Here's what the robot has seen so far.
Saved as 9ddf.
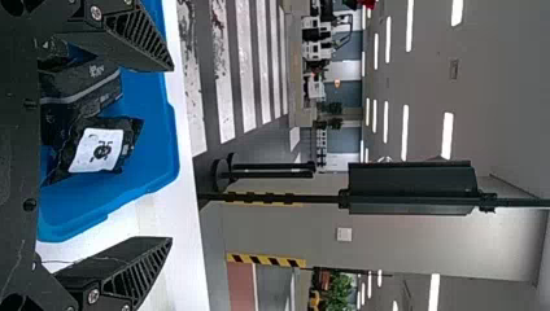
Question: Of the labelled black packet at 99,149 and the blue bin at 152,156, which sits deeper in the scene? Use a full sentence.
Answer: Seen from the camera, of the labelled black packet at 99,149 and the blue bin at 152,156 the further one is the blue bin.

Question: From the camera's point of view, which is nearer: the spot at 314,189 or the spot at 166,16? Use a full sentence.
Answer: Between the spot at 314,189 and the spot at 166,16, the lens is nearest to the spot at 166,16.

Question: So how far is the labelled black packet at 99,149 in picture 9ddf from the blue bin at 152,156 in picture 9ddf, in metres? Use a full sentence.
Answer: The real-world distance between the labelled black packet at 99,149 in picture 9ddf and the blue bin at 152,156 in picture 9ddf is approximately 0.12 meters.

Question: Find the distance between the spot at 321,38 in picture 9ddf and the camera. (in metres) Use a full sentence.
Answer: Relative to the camera, the spot at 321,38 in picture 9ddf sits at a depth of 9.21 meters.

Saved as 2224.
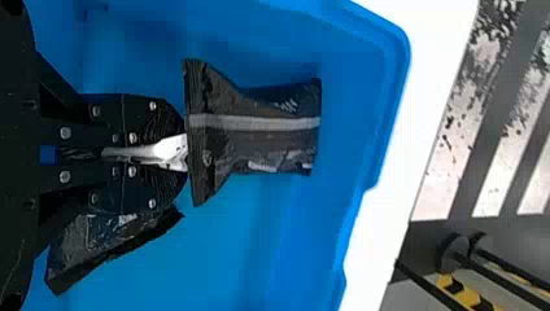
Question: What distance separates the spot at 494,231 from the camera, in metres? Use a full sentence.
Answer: Measured from the camera, the spot at 494,231 is 2.34 meters away.

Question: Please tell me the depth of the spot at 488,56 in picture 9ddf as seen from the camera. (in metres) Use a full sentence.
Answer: The spot at 488,56 in picture 9ddf appears at a camera distance of 2.99 meters.

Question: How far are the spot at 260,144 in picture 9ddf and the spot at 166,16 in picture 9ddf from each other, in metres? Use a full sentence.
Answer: The Euclidean distance from the spot at 260,144 in picture 9ddf to the spot at 166,16 in picture 9ddf measures 3.64 meters.

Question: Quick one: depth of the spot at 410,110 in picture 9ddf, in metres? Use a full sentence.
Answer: In camera coordinates, the spot at 410,110 in picture 9ddf has a depth of 5.76 meters.

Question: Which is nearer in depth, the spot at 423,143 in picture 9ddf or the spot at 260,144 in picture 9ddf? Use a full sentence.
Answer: Of the spot at 423,143 in picture 9ddf and the spot at 260,144 in picture 9ddf, the shallower in depth is the spot at 260,144 in picture 9ddf.

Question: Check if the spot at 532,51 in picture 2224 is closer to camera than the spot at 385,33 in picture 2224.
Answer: nope

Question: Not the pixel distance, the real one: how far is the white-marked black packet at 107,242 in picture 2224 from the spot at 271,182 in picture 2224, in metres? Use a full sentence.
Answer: The segment joining the white-marked black packet at 107,242 in picture 2224 and the spot at 271,182 in picture 2224 has a length of 0.14 meters.

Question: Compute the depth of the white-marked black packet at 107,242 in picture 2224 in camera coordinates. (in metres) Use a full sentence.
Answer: Looking through the camera, the white-marked black packet at 107,242 in picture 2224 is about 0.18 meters away.

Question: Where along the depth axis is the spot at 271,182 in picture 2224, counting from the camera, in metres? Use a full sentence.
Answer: As far as I can tell, the spot at 271,182 in picture 2224 is 0.27 meters from the camera.

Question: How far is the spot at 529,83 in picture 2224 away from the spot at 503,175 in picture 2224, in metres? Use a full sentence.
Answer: As the crow flies, the spot at 529,83 in picture 2224 to the spot at 503,175 in picture 2224 is 0.69 meters.

